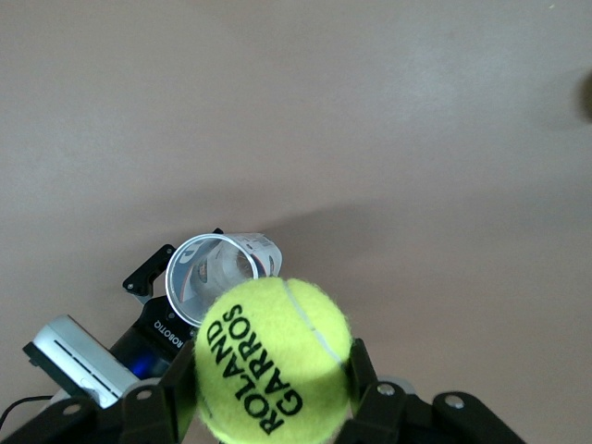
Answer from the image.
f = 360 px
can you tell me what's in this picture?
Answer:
a black gripper is by a yellow-green tennis ball with black lettering, with a clear open container and a black and white device next to it, all over a plain beige-grey surface.
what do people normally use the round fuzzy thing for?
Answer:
it's normally hit back and forth with rackets in a game of tennis.
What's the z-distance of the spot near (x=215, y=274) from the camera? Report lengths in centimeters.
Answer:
36.5 cm.
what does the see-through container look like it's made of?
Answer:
it looks like it's made of clear plastic.
